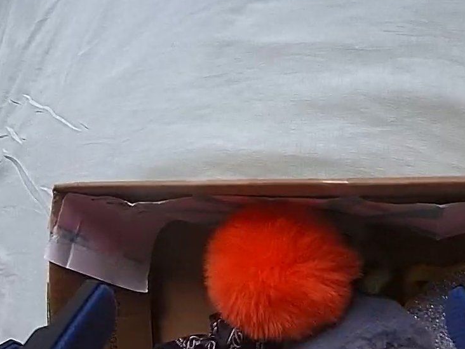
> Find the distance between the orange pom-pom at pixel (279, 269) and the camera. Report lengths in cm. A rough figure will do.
16 cm
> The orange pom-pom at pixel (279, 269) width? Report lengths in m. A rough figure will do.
0.07 m
